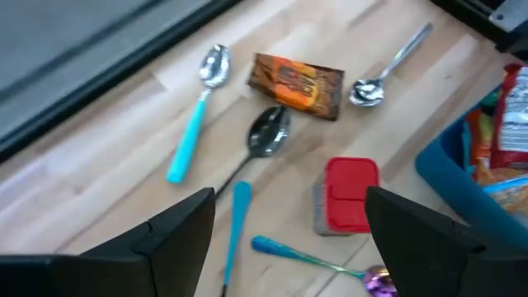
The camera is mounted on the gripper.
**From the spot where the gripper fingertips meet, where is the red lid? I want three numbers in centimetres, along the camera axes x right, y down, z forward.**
(6.5, 0.0, 12.8)

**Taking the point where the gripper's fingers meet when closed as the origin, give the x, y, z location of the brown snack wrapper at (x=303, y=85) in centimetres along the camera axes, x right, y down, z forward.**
(3.7, -10.4, 23.6)

